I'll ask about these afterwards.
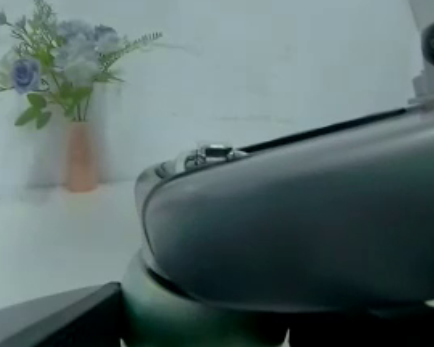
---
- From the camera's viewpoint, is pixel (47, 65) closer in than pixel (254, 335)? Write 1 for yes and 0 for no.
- 0
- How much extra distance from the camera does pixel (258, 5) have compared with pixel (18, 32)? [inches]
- 10.9 inches.
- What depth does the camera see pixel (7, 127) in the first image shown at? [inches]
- I'd estimate 13.9 inches.
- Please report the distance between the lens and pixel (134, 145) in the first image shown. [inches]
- That's 18.9 inches.
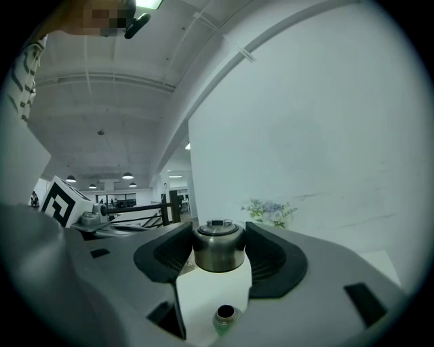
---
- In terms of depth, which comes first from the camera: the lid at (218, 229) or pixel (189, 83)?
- Pretty sure it's the lid at (218, 229).
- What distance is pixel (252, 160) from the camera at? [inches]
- About 22.6 inches from the camera.
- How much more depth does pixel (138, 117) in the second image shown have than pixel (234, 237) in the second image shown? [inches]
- About 96.1 inches further away.
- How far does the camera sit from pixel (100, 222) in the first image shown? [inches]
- Maybe 12.5 inches.
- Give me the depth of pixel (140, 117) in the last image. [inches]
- About 101.1 inches from the camera.
